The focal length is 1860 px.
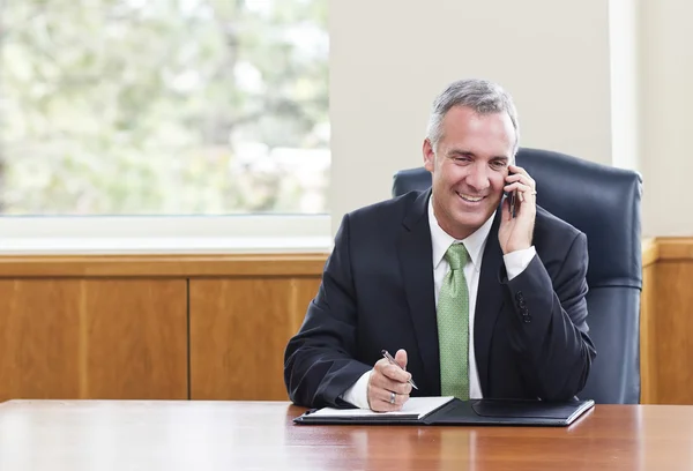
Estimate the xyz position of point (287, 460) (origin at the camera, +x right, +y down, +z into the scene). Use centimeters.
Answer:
(-10, 36, 298)

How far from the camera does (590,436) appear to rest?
3.15 meters

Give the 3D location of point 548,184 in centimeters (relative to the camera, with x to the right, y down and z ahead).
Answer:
(48, -12, 448)

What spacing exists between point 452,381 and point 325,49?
2880mm

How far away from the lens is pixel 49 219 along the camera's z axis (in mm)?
6962

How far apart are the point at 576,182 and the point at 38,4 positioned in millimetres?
3199

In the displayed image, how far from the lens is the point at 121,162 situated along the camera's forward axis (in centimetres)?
699

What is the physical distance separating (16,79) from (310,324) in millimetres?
3168

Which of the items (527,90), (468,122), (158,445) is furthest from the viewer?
(527,90)

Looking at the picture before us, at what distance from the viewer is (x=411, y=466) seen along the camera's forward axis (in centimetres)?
283

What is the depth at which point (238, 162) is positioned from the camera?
690 cm

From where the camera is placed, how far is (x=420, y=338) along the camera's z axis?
414cm

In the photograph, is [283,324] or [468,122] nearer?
[468,122]

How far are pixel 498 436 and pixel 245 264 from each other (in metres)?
2.80

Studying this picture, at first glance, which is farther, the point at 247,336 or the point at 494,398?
the point at 247,336

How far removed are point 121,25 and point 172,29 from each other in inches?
8.6

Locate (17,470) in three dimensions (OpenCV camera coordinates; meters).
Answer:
(-0.52, 0.37, 2.95)

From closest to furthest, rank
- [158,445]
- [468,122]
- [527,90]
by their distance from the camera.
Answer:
[158,445] → [468,122] → [527,90]

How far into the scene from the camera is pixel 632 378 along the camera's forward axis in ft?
14.0

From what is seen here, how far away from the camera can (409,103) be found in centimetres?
576

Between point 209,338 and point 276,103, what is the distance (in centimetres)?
123

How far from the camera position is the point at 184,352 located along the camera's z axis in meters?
5.96

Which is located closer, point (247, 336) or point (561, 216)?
point (561, 216)
